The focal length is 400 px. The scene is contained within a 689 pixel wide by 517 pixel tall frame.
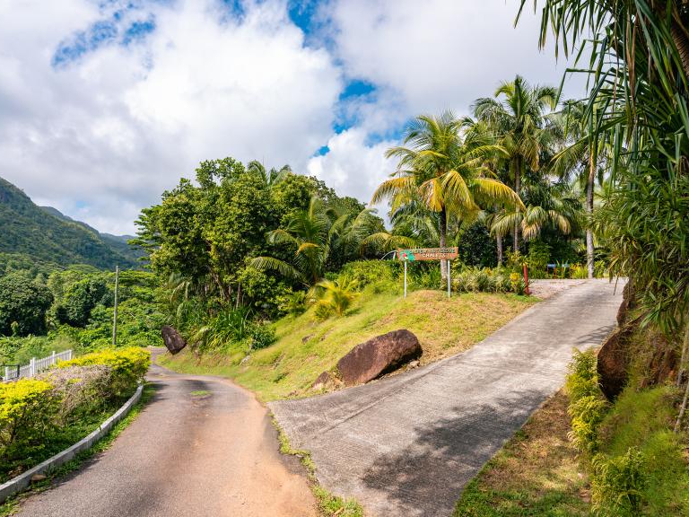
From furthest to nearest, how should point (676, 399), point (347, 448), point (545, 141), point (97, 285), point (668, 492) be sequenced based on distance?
point (97, 285), point (545, 141), point (347, 448), point (676, 399), point (668, 492)

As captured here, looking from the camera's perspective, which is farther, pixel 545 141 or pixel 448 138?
pixel 545 141

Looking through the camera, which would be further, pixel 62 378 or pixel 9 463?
pixel 62 378

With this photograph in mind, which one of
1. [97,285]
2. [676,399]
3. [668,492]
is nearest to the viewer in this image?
[668,492]

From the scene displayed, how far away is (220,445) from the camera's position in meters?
6.33

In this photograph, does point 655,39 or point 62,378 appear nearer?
point 655,39

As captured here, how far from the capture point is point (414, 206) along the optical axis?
22527 millimetres

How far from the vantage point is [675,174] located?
3.83 metres

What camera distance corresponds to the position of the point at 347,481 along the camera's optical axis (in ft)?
15.9

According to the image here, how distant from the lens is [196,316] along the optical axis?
77.8 ft

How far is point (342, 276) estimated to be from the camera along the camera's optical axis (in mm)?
18480

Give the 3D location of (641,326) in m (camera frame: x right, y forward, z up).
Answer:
(3.03, 4.36, -0.70)

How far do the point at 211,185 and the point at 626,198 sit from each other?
21.9 m

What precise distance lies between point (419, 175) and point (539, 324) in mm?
6183

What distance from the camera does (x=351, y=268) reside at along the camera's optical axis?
19289 mm

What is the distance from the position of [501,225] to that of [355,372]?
592 inches

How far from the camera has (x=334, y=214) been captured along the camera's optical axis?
22.5 metres

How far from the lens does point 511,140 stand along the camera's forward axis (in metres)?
21.3

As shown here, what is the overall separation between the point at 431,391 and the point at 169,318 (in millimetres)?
26602

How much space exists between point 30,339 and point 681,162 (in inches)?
1572

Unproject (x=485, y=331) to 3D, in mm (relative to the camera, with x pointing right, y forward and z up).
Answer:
(3698, 10939, -1929)

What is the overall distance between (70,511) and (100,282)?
48.5 metres

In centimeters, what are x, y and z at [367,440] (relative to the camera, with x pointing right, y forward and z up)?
(32, 598, -267)
